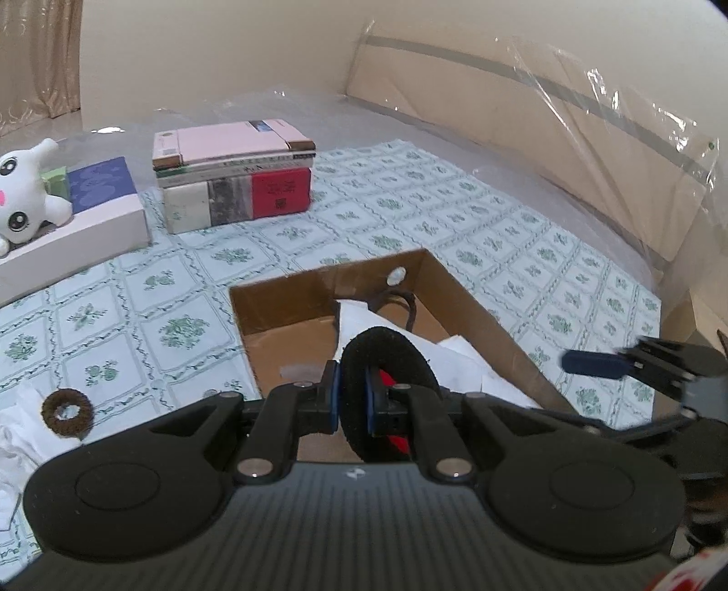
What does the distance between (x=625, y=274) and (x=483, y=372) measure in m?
0.589

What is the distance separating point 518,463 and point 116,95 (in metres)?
1.311

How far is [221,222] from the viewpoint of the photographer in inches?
17.83

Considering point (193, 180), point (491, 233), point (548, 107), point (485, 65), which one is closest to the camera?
point (193, 180)

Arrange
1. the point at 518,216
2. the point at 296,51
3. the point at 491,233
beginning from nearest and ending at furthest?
the point at 491,233 → the point at 518,216 → the point at 296,51

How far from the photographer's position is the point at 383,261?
0.341 metres

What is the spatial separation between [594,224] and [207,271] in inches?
37.19

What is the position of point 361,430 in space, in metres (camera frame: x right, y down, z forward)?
(0.002, 0.058, 0.129)

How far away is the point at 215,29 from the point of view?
88.6 cm

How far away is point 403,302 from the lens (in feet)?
1.244

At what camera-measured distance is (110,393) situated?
0.232m

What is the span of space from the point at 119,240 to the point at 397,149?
2.365 ft

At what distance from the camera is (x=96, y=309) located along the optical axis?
0.293 metres

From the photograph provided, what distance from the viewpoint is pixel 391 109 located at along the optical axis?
1286mm

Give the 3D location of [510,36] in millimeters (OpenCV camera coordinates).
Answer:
(547, -888, 866)

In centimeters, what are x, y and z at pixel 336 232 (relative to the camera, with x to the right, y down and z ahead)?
(-2.6, -7.7, 47.5)

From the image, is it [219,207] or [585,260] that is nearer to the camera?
[219,207]

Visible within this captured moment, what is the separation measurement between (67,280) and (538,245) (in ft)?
2.523

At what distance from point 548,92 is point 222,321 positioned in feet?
3.800

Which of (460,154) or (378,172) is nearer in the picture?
(378,172)

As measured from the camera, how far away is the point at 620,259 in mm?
653

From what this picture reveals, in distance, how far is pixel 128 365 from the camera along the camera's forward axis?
258 millimetres

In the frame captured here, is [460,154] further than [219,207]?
Yes
